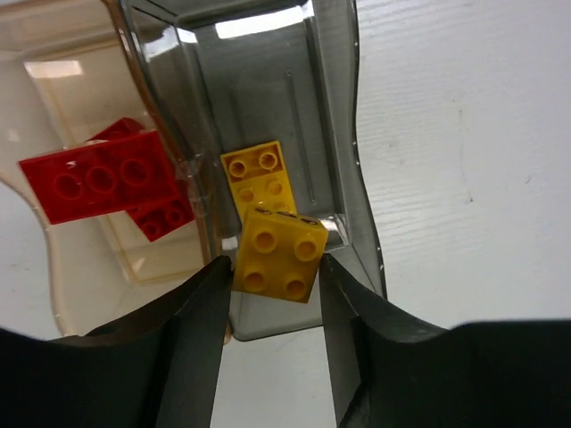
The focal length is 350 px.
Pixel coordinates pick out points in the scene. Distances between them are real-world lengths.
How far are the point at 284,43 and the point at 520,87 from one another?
0.452ft

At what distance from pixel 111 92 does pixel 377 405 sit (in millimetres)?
194

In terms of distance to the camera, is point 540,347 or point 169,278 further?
point 169,278

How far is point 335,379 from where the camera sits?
0.107 meters

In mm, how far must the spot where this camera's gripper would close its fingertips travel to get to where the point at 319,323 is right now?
51

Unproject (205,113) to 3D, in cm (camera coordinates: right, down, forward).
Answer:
(-4.5, -5.7, 19.4)

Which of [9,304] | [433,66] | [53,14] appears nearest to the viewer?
[53,14]

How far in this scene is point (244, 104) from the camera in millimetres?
194

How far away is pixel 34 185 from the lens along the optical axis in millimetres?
156

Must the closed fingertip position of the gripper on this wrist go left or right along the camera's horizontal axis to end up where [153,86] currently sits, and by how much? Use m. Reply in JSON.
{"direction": "left", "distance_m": 0.044}

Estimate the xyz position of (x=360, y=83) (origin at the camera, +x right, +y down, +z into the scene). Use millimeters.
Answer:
(40, -73, 193)

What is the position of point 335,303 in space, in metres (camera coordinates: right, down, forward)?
(0.014, 0.025, 0.103)

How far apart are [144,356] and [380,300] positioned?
59 millimetres

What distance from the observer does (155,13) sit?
0.464ft

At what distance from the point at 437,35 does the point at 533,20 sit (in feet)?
0.170

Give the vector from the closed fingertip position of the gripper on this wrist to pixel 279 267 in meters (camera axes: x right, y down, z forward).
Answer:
(0.002, 0.001, -0.010)

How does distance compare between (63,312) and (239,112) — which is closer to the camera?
(239,112)

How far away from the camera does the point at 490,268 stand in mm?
250

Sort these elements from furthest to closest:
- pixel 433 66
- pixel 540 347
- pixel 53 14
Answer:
pixel 433 66, pixel 53 14, pixel 540 347

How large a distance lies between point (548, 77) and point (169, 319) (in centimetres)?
23.6

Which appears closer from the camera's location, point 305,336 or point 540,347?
point 540,347

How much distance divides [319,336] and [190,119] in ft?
0.601

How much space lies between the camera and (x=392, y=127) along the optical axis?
204 millimetres

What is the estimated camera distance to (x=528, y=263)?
0.821 feet

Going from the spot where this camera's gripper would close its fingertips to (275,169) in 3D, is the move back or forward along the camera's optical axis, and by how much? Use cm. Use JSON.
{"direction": "forward", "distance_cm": 4.0}

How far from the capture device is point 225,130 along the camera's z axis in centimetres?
19.8

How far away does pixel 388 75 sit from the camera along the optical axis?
0.193 metres
